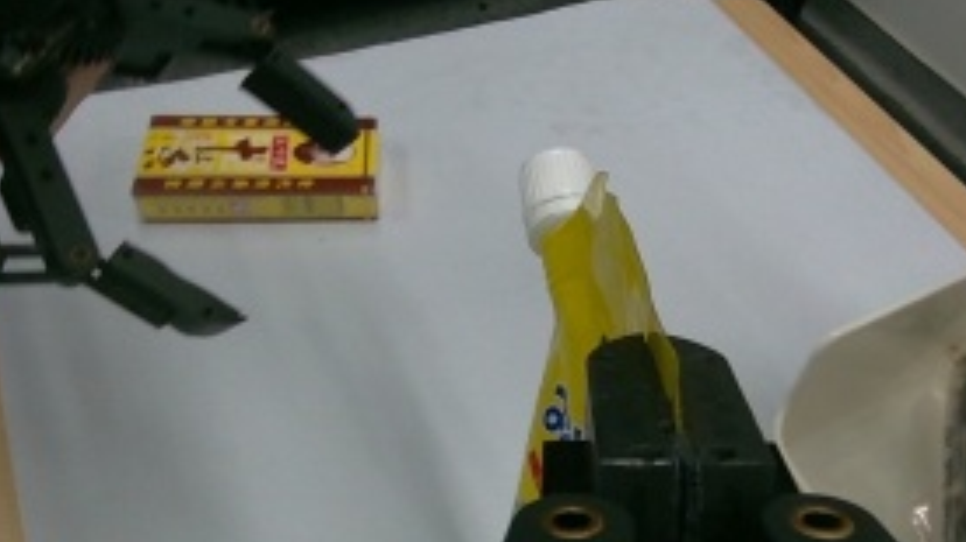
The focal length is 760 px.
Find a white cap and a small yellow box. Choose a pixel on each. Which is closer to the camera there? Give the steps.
White cap: at (551, 194), depth ≈ 18.6 cm
Small yellow box: at (257, 169), depth ≈ 39.8 cm
Comparison: 18.6 < 39.8
Closer: white cap
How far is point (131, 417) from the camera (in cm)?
33.5
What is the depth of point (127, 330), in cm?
36.0
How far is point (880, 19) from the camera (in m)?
1.579
